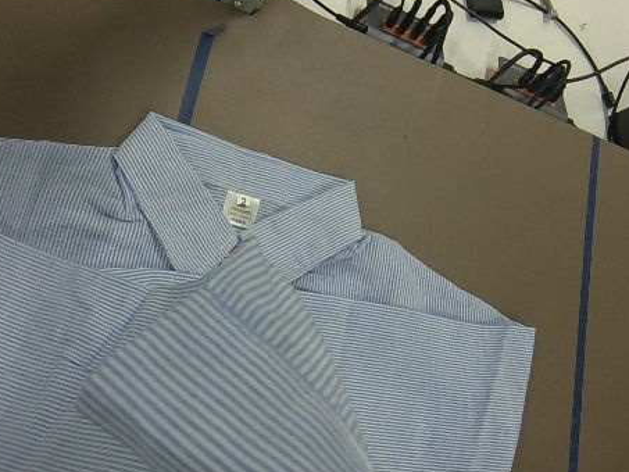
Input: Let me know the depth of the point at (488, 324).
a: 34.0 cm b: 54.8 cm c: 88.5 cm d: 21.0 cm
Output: b
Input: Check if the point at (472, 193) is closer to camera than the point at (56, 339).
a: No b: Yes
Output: a
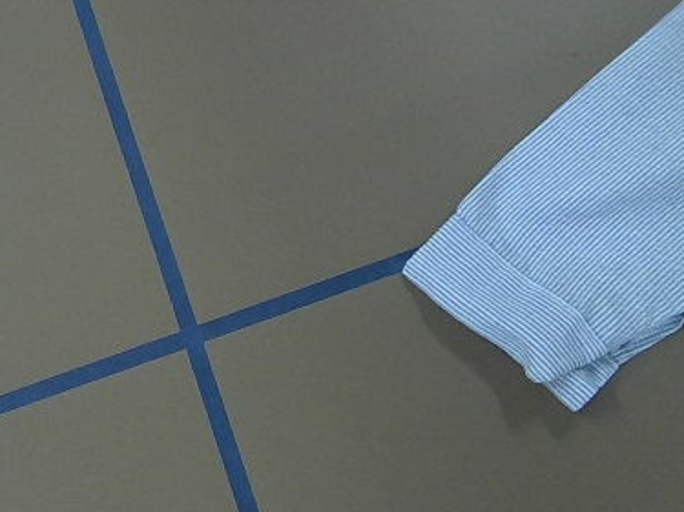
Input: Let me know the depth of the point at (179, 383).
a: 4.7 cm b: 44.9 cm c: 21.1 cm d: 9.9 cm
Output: b
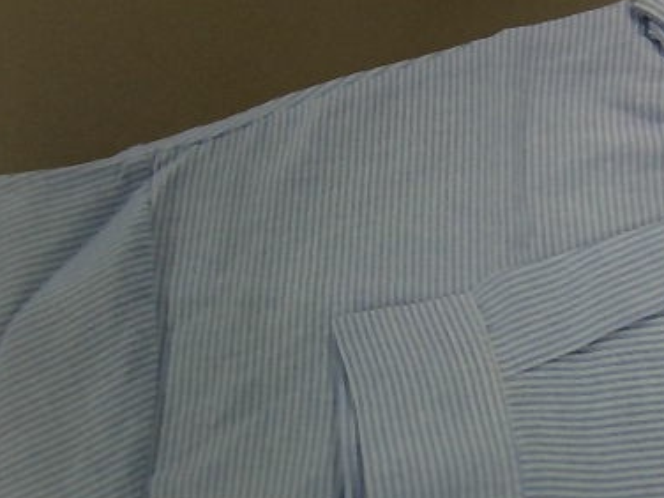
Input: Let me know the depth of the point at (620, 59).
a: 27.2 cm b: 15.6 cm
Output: a
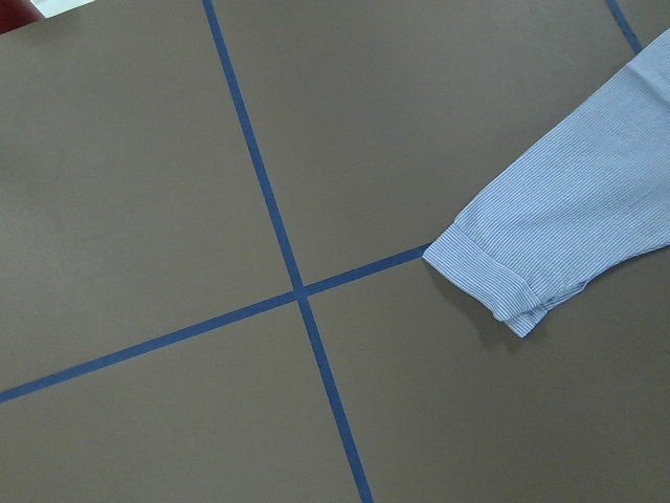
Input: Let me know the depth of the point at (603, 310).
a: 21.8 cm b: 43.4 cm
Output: b
